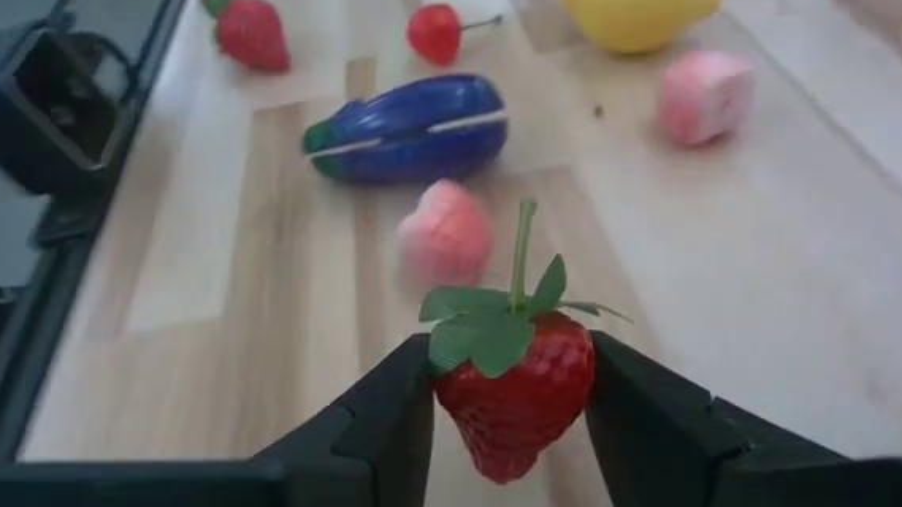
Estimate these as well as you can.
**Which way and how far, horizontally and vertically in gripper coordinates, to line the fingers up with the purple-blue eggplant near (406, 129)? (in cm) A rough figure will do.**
left: 3 cm, then up: 4 cm

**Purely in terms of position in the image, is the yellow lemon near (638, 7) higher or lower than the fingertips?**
higher

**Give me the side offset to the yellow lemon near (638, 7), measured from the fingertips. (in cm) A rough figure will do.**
right: 6 cm

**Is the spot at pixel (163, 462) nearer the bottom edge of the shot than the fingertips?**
yes

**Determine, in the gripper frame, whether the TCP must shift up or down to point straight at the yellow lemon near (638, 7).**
up

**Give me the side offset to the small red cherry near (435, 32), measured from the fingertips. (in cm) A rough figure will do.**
left: 2 cm

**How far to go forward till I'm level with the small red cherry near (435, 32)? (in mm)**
approx. 148 mm

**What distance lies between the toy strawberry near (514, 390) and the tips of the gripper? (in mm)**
approx. 19 mm

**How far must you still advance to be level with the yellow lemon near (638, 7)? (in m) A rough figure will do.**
approx. 0.13 m

